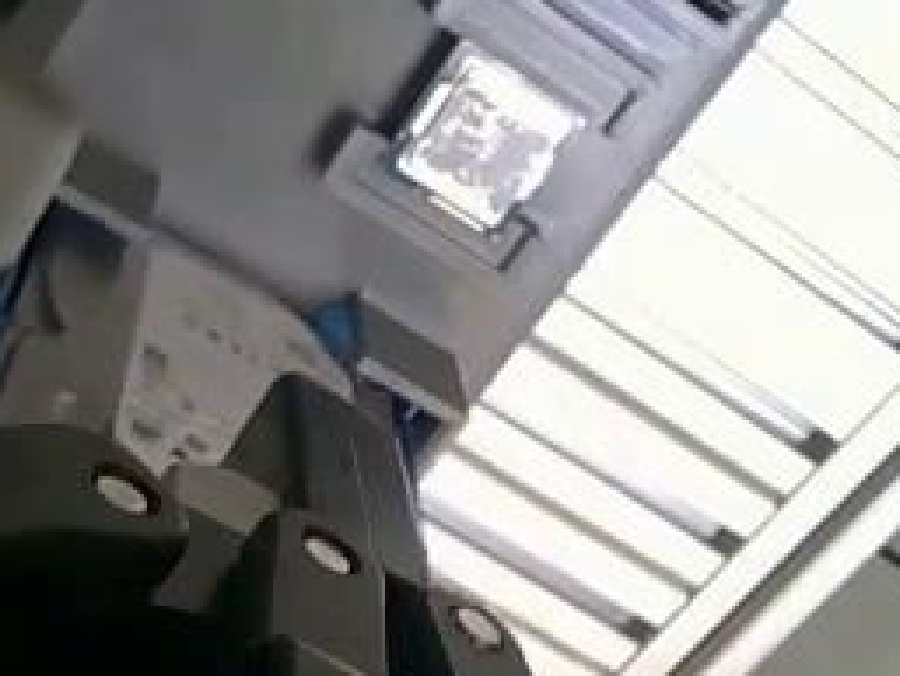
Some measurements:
What would you say the width of the processor chip is?
A. 5.5 centimeters B. 1.4 centimeters C. 2.2 centimeters D. 3.5 centimeters

D.

How far away from the viewer does the processor chip sit?
A. 33.6 centimeters B. 16.5 centimeters C. 68.2 centimeters

A.

